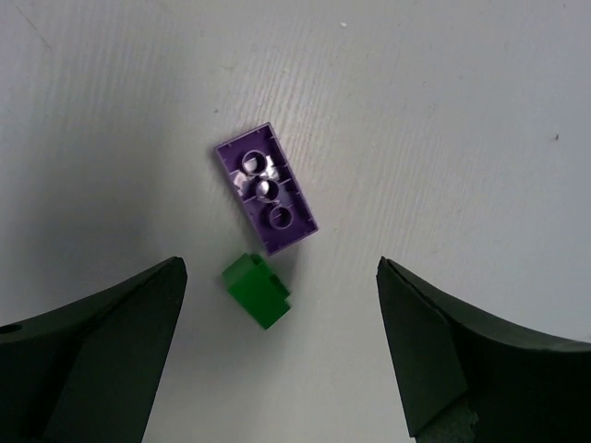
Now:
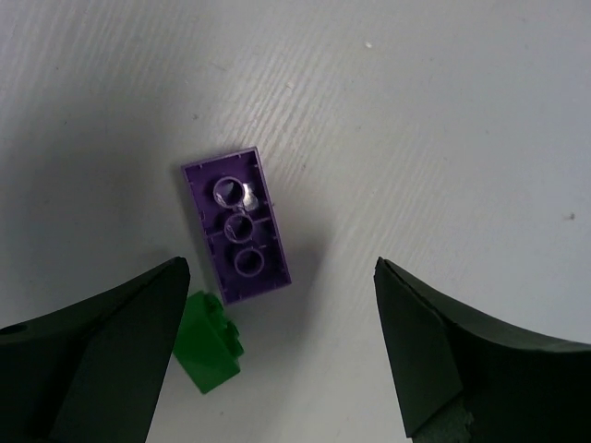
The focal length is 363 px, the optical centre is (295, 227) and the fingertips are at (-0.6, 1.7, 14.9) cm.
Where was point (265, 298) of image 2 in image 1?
[300, 244]
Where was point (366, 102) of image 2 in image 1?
[351, 73]
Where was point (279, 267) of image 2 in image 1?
[306, 217]
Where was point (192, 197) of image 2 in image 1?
[227, 172]
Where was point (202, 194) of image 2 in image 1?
[234, 167]
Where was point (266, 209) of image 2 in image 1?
[286, 172]
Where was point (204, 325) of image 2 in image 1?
[255, 271]
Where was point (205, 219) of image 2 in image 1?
[240, 188]
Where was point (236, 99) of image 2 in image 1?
[246, 90]
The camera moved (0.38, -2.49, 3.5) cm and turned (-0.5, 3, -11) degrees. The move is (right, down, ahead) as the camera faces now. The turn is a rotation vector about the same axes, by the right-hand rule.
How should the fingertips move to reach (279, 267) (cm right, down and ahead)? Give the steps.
Same point in image 1: (306, 217)
Lens distortion: small
Without the rotation = (306, 217) rotated by (0.5, -3, 11) degrees = (289, 214)
Shift in y = 214 − 267 = -53 px
Pixels from centre = 214 − 227 = -13 px
Depth = (focal length × move down − pixels from centre × move ahead) / shift = (363 × (-2.49) − (-13) × 3.5) / (-53) = (-903.87 − (-45.5)) / (-53) = -858.37 / (-53) = 16.2 cm
Right of the camera = (x − centre x) × depth / focal length = (279 − 295) × 16.2 / 363 = -0.7 cm
Down from the camera = (y − centre y) × depth / focal length = (267 − 227) × 16.2 / 363 = 1.8 cm
Offset = (right, down, depth) − fingertips = (-0.7, 1.8, 16.2) − (-0.6, 1.7, 14.9) = (-0.1, 0.1, 1.3) cm
Would the fingertips close on that exact spot? maybe
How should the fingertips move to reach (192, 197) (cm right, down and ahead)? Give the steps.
Same point in image 1: (227, 172)
Lens distortion: small
Without the rotation = (227, 172) rotated by (0.5, -3, 11) degrees = (219, 154)
Shift in y = 154 − 197 = -43 px
Pixels from centre = 154 − 227 = -73 px
Depth = (focal length × move down − pixels from centre × move ahead) / shift = (363 × (-2.49) − (-73) × 3.5) / (-43) = (-903.87 − (-255.5)) / (-43) = -648.37 / (-43) = 15.1 cm
Right of the camera = (x − centre x) × depth / focal length = (192 − 295) × 15.1 / 363 = -4.3 cm
Down from the camera = (y − centre y) × depth / focal length = (197 − 227) × 15.1 / 363 = -1.2 cm
Offset = (right, down, depth) − fingertips = (-4.3, -1.2, 15.1) − (-0.6, 1.7, 14.9) = (-3.7, -2.9, 0.2) cm
Would the fingertips close on that exact spot? no
